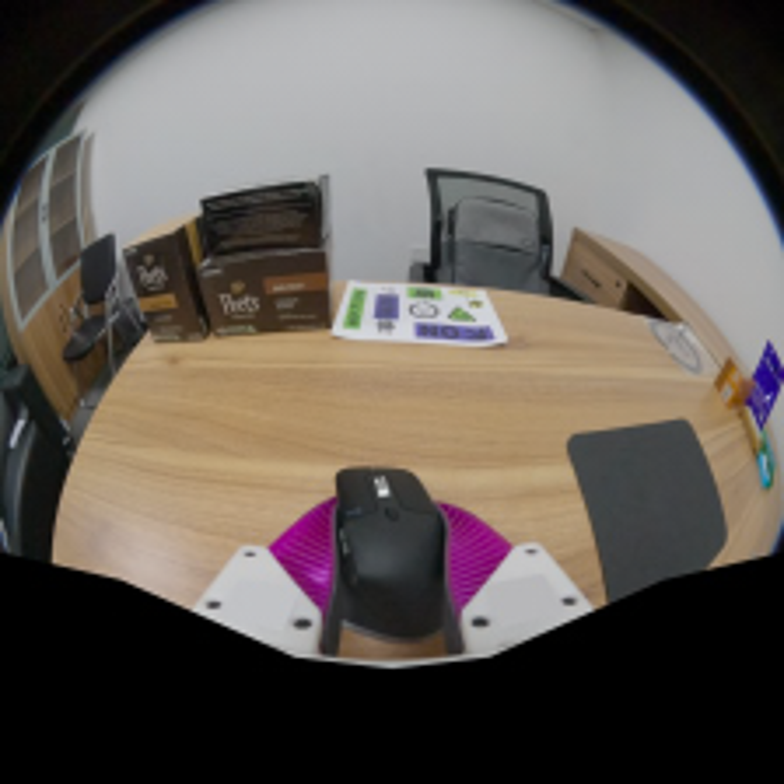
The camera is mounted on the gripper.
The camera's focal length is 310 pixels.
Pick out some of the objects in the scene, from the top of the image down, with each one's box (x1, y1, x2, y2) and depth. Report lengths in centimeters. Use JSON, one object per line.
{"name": "black mesh office chair", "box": [410, 168, 581, 301], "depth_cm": 70.7}
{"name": "brown coffee box", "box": [122, 217, 210, 343], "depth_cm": 23.9}
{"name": "wooden drawer cabinet", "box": [564, 238, 630, 308], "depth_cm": 95.8}
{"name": "brown coffee box", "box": [200, 245, 329, 336], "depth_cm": 29.4}
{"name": "white sticker sheet", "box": [332, 280, 508, 346], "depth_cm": 37.2}

